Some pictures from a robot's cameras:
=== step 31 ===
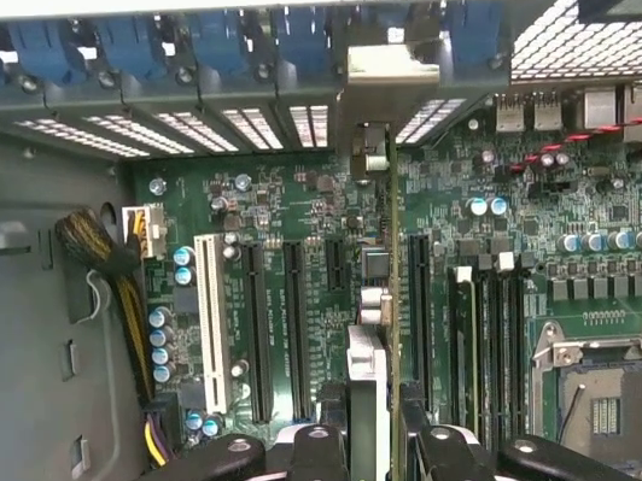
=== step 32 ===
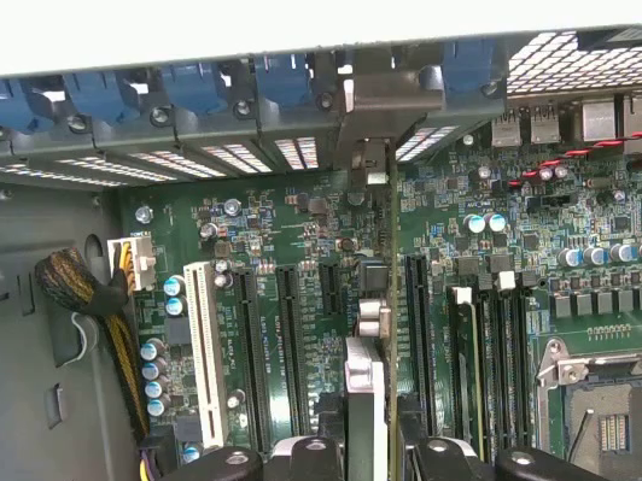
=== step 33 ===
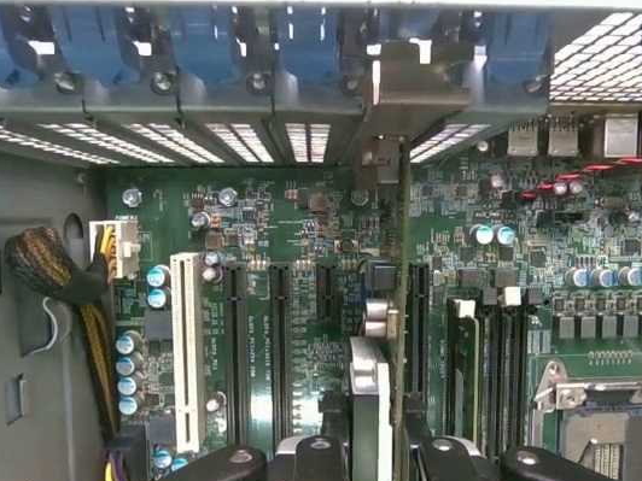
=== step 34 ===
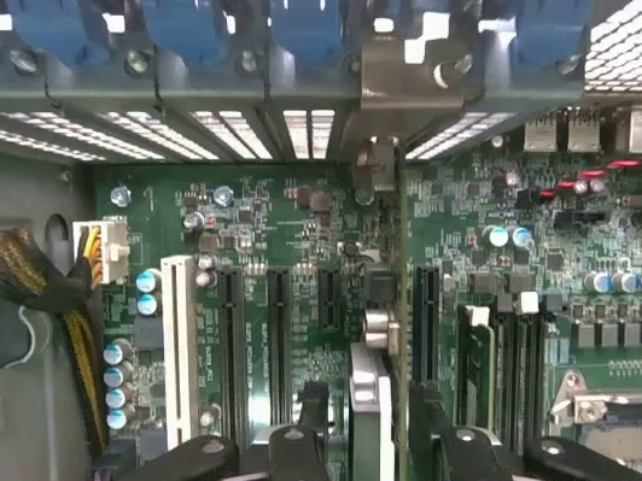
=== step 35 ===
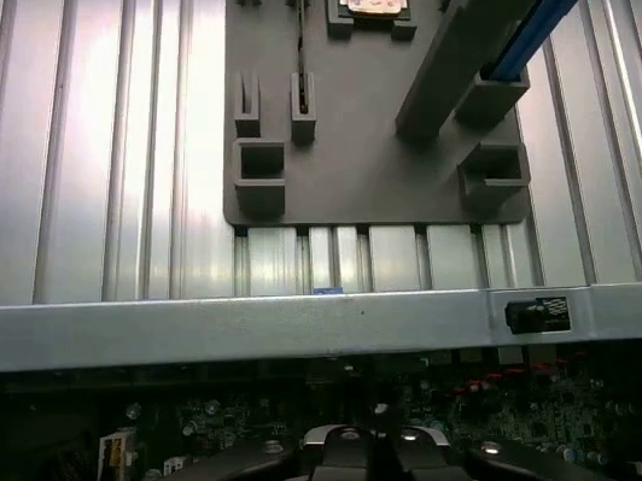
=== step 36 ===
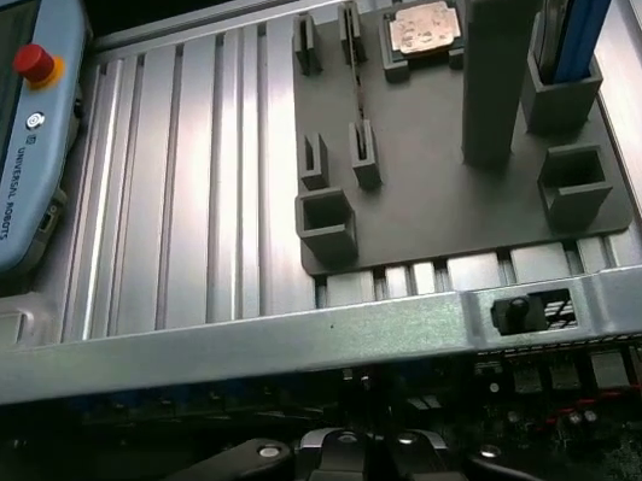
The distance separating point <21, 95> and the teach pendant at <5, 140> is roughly 0.041 m.
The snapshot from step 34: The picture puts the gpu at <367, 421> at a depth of 0.137 m.
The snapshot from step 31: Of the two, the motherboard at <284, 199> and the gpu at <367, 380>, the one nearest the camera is the gpu.
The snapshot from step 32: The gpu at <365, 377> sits 0.146 m from the camera.
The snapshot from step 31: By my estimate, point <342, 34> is 0.122 m from the camera.
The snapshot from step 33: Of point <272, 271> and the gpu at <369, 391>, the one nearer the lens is the gpu at <369, 391>.
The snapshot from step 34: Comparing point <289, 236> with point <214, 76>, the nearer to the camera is point <214, 76>.
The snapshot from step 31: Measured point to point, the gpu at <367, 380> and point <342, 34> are 0.094 m apart.
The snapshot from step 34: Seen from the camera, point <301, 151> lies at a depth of 0.166 m.
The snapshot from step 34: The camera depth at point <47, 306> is 0.138 m.
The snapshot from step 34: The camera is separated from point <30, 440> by 0.162 m.
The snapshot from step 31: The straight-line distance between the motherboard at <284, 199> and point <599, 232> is 0.159 m.
